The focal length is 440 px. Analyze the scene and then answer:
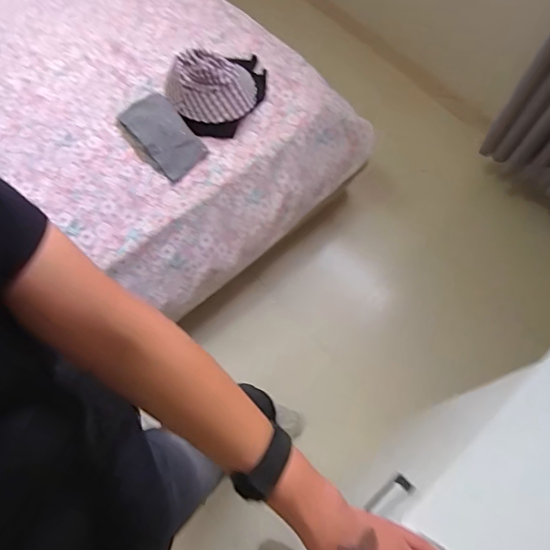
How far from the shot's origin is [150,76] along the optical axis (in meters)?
1.437

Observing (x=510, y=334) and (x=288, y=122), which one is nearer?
(x=288, y=122)

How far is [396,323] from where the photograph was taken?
1.776m

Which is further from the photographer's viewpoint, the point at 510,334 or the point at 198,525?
the point at 510,334

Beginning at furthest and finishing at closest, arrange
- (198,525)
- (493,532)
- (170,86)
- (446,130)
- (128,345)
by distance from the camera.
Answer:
(446,130), (170,86), (198,525), (493,532), (128,345)

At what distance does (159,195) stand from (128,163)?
14.1 centimetres

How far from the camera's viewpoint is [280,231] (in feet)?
4.687

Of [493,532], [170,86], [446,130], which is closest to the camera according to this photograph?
[493,532]

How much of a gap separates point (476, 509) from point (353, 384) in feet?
3.720

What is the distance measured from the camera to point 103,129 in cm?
135.9

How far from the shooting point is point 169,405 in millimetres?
365

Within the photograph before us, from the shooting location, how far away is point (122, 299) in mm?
352

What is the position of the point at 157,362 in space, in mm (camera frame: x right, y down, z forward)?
(-95, 71, 357)

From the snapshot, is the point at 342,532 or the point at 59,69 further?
the point at 59,69

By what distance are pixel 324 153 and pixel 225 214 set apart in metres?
0.404

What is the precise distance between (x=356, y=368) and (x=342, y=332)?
0.504ft

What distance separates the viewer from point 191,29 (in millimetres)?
1554

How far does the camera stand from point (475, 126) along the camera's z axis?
185.9 centimetres

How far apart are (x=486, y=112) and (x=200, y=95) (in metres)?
1.231

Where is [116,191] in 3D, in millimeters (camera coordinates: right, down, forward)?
(-463, -244, 1277)

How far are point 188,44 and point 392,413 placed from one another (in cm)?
149.3

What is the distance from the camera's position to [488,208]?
5.956 feet

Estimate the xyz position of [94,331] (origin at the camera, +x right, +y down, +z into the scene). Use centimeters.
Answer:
(-13.9, 4.4, 33.9)
